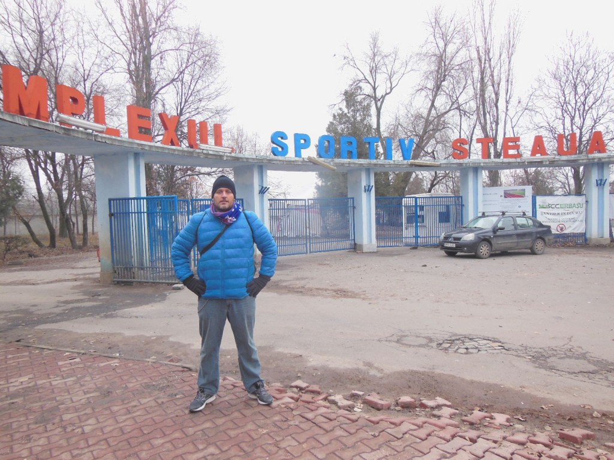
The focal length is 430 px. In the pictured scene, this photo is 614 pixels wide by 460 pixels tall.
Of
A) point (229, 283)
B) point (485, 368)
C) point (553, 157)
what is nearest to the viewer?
point (229, 283)

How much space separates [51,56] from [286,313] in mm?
22280

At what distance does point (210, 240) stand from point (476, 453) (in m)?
2.68

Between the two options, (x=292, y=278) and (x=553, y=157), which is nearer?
(x=292, y=278)

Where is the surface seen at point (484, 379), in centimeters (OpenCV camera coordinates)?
(187, 158, 450)

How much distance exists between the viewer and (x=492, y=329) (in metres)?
6.29

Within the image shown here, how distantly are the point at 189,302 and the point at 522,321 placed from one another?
20.2 feet

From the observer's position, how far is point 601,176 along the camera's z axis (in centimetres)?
1917

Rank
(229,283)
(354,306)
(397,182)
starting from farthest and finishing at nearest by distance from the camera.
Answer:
(397,182), (354,306), (229,283)

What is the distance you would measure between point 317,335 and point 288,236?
1079 centimetres

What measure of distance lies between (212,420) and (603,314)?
665 cm

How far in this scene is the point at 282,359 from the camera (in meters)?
5.21

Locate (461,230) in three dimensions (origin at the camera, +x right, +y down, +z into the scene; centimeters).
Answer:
(569, 3, 1562)

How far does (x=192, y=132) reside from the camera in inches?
520

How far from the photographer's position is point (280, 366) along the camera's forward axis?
4969 millimetres

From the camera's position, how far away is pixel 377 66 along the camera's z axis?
32250mm

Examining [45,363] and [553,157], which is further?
[553,157]

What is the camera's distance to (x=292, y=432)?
334cm

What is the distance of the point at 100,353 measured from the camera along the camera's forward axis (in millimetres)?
5539

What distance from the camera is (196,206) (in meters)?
12.1

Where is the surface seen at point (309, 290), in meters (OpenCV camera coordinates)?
(0.06, 1.42, 10.05)

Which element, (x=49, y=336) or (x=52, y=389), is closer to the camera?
(x=52, y=389)

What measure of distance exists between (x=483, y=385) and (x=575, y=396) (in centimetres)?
81
